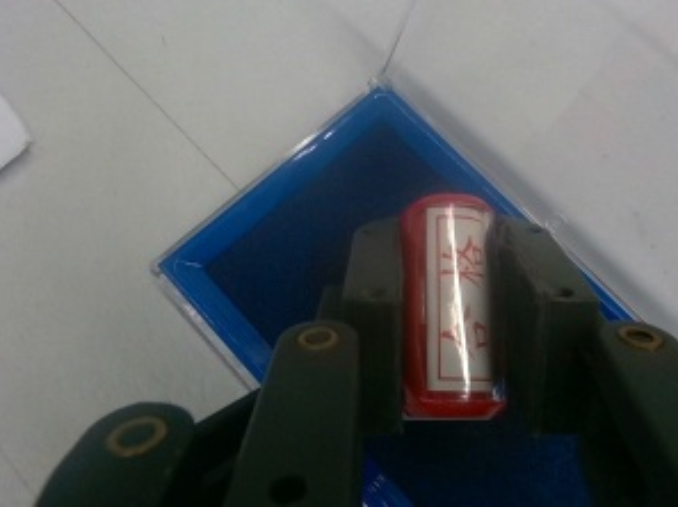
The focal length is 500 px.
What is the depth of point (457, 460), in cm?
12.4
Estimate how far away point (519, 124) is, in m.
0.17
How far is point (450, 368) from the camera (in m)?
0.09
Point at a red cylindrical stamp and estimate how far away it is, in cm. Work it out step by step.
Position in the image: (446, 222)
Opposite edges: (451, 195), (454, 416)
Span in the image = √((454 − 451)² + (416 − 195)²) = 221 px
Real span ≈ 4.1 cm
Depth = focal length × real span ÷ span in the image = 500 × 4.1 ÷ 221 = 9.3 cm
